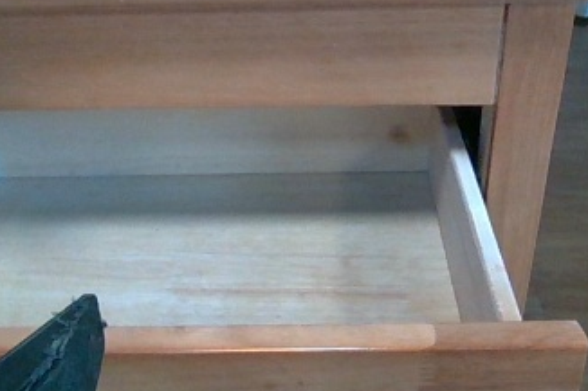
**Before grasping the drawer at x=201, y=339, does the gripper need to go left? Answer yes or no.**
yes

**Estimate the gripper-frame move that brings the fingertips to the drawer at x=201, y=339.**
5.4 centimeters to the left, 12.2 centimeters down, 11.8 centimeters forward

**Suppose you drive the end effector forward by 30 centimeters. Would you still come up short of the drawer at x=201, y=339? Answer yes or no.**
no

